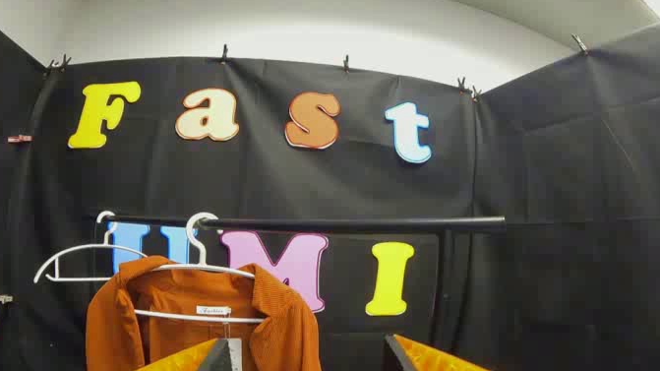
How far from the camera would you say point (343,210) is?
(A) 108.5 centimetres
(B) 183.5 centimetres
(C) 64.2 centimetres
(A) 108.5 centimetres
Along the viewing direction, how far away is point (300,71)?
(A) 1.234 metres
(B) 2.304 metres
(A) 1.234 metres
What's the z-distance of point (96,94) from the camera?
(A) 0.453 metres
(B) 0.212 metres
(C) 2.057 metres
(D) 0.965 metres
(D) 0.965 metres
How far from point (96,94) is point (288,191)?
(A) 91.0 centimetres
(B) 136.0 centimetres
(A) 91.0 centimetres
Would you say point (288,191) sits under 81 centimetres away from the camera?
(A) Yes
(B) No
(B) No
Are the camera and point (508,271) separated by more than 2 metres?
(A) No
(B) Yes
(A) No
